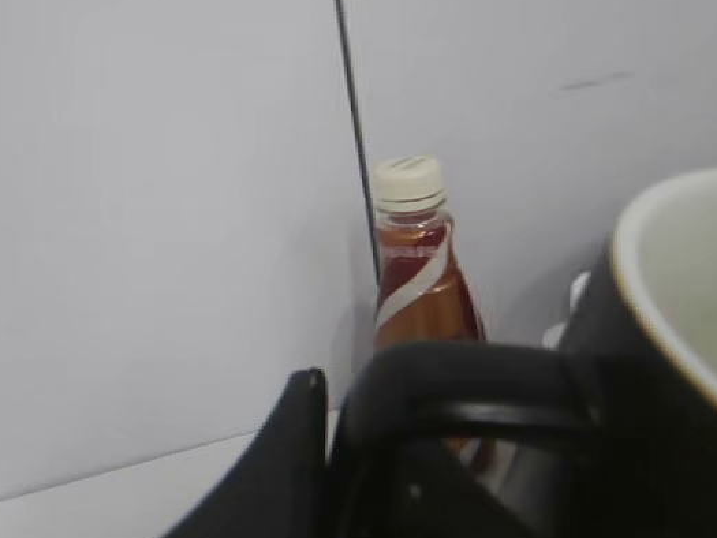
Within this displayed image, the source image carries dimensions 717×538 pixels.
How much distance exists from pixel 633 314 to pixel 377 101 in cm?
29.4

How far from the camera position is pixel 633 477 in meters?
0.07

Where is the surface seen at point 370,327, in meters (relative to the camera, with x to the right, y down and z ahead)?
(0.007, 0.034, 0.401)

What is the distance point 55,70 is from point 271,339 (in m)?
0.18

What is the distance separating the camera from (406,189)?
303 millimetres

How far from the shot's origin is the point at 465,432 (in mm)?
79

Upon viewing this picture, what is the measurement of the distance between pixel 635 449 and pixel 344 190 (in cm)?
30.0

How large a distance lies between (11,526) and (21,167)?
0.19 meters

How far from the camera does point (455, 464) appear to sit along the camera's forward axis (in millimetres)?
87

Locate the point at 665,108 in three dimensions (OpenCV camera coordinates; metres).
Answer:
(0.183, -0.096, 0.408)

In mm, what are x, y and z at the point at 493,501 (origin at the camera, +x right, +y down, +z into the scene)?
(16, 27, 81)

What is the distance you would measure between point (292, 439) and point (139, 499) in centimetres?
30.8

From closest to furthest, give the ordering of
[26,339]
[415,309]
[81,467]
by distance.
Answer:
[415,309] → [26,339] → [81,467]

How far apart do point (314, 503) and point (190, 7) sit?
279mm

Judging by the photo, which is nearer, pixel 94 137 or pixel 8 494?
pixel 94 137

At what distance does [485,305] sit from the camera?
0.42 m

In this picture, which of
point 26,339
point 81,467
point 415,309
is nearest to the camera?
point 415,309

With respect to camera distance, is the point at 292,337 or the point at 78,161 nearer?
the point at 78,161

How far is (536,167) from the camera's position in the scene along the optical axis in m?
0.40

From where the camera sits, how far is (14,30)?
0.29m

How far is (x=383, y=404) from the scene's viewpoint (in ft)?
0.27

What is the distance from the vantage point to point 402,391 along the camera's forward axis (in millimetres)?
83

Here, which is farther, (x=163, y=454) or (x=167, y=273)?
(x=163, y=454)
